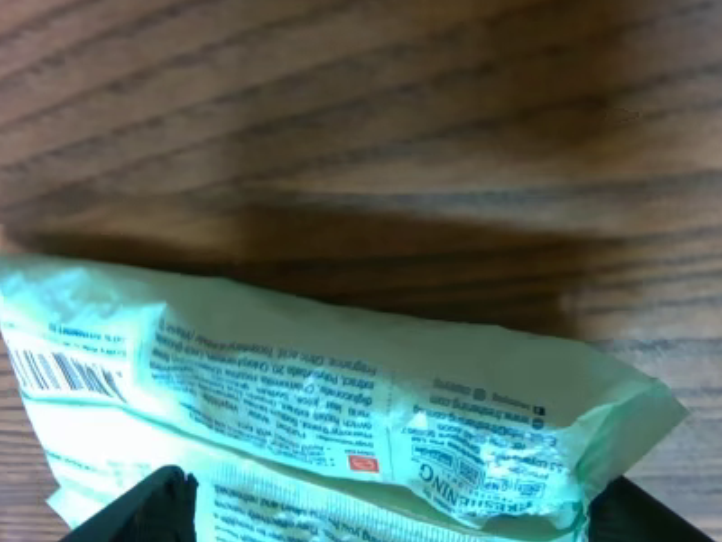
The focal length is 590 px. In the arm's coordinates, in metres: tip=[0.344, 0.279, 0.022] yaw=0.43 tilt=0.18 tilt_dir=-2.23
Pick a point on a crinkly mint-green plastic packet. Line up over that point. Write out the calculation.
Crinkly mint-green plastic packet: pixel (490, 416)
Spot straight below the gripper: (405, 501)
Offset right in the picture ≈ 0.012 m
Offset up in the picture ≈ 0.020 m
Picture right, in the arm's axes = (cos(yaw), sin(yaw)) = (cos(0.43), sin(0.43)) = (0.909, 0.417)
Picture up, in the arm's axes = (-sin(yaw), cos(yaw)) = (-0.417, 0.909)
Move = offset right × picture right + offset up × picture up = 0.012 × (0.909, 0.417) + 0.020 × (-0.417, 0.909) = (0.003, 0.023) m
Target = tip + move = (0.344, 0.279) + (0.003, 0.023) = (0.347, 0.302) m
Length of the move = √(0.003² + 0.023²) = 0.023 m
Lined up before moving (within 0.02 m)? 0.023 ≥ 0.02, so no
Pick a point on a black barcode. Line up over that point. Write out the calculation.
Black barcode: pixel (47, 371)
Spot straight below the gripper: (405, 501)
Offset right in the picture ≈ -0.070 m
Offset up in the picture ≈ 0.009 m
Picture right, in the arm's axes = (cos(yaw), sin(yaw)) = (cos(0.43), sin(0.43)) = (0.909, 0.417)
Picture up, in the arm's axes = (-sin(yaw), cos(yaw)) = (-0.417, 0.909)
Move = offset right × picture right + offset up × picture up = -0.070 × (0.909, 0.417) + 0.009 × (-0.417, 0.909) = (-0.067, -0.021) m
Target = tip + move = (0.344, 0.279) + (-0.067, -0.021) = (0.277, 0.258) m
Length of the move = √((-0.067)² + (-0.021)²) = 0.070 m
Lined up before moving (within 0.02 m)? 0.070 ≥ 0.02, so no
